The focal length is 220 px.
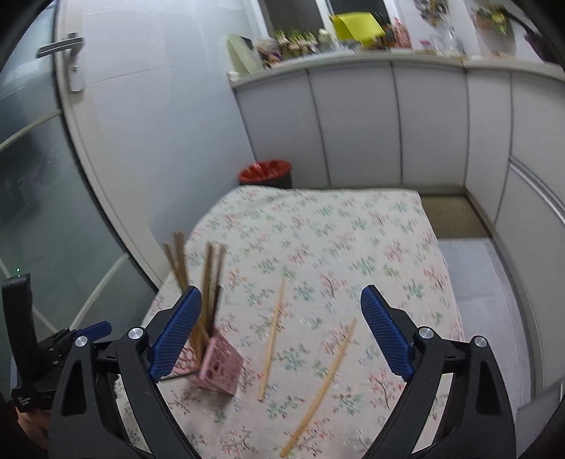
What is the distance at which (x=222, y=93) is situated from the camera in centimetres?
87.9

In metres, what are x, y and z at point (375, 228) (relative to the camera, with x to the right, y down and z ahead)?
(0.211, -0.004, 0.462)

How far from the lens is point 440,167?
881 mm

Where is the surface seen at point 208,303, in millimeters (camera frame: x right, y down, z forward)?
(-81, 79, 219)

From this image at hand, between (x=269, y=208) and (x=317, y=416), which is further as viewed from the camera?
(x=269, y=208)

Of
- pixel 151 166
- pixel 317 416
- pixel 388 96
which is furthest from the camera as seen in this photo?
pixel 388 96

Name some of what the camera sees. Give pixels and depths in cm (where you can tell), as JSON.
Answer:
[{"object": "basket", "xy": [222, 367], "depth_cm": 23.5}, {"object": "glass door", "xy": [42, 177]}, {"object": "red-lined bin", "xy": [266, 171]}]

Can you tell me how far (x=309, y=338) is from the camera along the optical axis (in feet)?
1.00

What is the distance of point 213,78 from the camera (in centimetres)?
79.7

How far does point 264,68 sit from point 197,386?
5.423ft

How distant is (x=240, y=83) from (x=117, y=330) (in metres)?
1.14

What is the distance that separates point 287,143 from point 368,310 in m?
1.10

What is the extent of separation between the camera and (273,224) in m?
0.57

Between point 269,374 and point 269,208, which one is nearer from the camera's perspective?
point 269,374

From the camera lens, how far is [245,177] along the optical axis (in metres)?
1.04

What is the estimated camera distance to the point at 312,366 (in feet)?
0.87

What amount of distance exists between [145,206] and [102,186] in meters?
0.24

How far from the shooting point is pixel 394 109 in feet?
2.63
